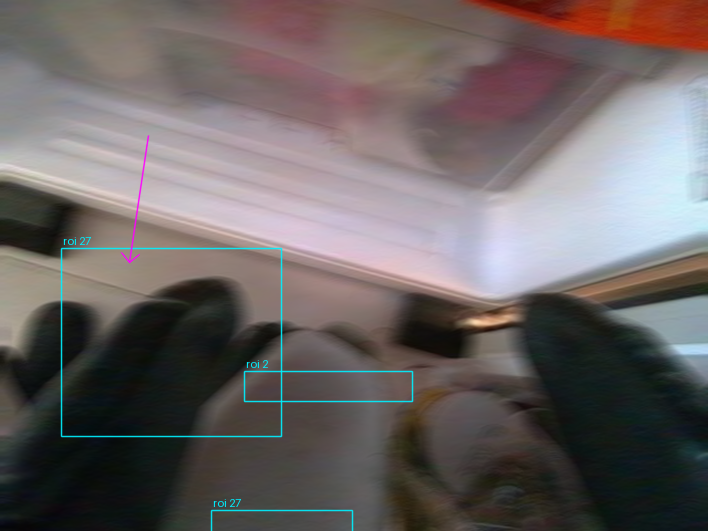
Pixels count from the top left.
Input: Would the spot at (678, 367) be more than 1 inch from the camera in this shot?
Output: Yes.
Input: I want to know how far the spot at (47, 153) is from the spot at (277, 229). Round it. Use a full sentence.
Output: Measured in 3D, the distance from the spot at (47, 153) to the spot at (277, 229) is 10 inches.
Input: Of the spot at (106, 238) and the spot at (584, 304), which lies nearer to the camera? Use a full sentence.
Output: Comparing the spot at (106, 238) and the spot at (584, 304), the smaller distance from the camera belongs to the spot at (584, 304).
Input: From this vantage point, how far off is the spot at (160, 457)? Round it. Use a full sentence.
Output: The range from the camera to the spot at (160, 457) is 3 inches.
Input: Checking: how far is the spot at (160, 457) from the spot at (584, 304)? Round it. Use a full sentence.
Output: The real-world distance between the spot at (160, 457) and the spot at (584, 304) is approximately 3 inches.
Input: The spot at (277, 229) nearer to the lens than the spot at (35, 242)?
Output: Yes.
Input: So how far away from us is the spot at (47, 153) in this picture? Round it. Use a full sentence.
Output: The spot at (47, 153) is at a depth of 18 inches.
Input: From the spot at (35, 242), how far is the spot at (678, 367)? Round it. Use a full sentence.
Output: The spot at (35, 242) and the spot at (678, 367) are 25 inches apart.
